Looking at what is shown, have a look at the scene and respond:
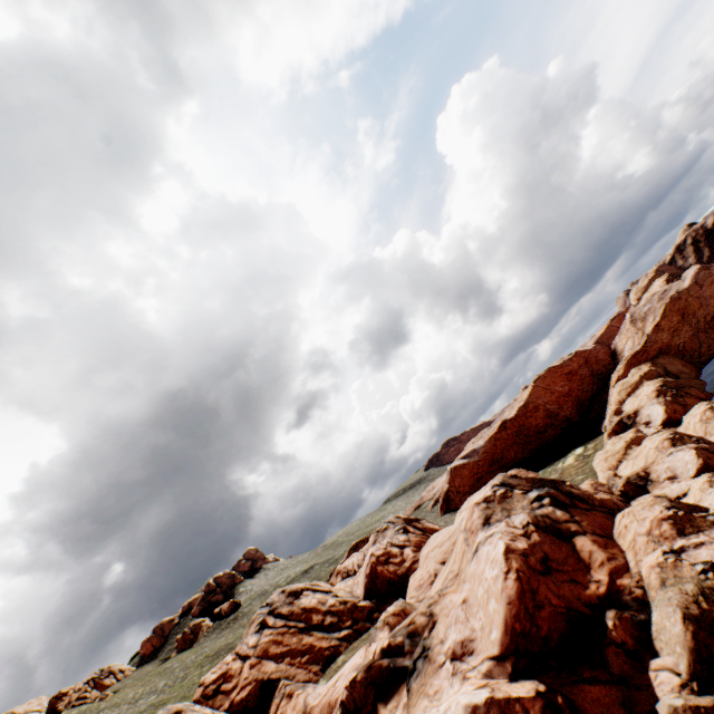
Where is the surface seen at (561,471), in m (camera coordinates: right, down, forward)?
(23.98, 13.39, 41.81)

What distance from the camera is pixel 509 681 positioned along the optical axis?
48.3 feet

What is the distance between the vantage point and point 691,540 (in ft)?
48.8

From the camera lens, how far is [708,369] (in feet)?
127

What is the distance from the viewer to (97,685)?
2459 inches

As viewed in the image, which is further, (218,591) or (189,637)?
(218,591)

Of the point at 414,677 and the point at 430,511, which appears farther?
the point at 430,511

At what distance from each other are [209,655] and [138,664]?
3266cm

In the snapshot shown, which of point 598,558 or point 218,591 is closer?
point 598,558

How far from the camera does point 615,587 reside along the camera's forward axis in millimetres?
15664

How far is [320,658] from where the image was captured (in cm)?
3041

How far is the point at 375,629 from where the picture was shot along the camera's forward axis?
25703 mm

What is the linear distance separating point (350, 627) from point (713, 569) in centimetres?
2924

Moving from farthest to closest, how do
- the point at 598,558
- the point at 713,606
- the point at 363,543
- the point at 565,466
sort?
the point at 363,543, the point at 565,466, the point at 598,558, the point at 713,606

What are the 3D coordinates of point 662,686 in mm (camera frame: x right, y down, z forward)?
(10176, 10995, 11906)

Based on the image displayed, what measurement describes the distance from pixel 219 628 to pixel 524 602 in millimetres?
69905

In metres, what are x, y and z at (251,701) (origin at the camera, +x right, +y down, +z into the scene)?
(-8.17, 26.68, 27.67)

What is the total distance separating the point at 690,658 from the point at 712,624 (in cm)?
144

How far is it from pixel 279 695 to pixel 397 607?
1100 cm

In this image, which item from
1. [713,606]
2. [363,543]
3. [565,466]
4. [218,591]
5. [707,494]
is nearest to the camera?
[713,606]

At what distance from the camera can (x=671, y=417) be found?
1256 inches

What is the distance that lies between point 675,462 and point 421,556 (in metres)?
24.5

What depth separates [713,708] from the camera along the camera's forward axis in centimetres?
1045
